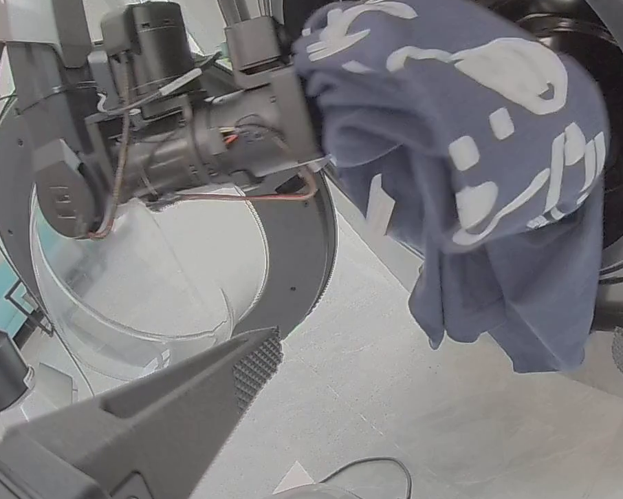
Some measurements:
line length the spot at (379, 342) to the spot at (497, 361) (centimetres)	24.9
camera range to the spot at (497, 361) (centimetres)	53.8
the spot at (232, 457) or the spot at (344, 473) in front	spot at (344, 473)
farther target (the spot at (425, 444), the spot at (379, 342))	spot at (379, 342)
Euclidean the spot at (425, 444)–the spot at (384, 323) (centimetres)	26.7
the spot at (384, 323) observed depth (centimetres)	75.3
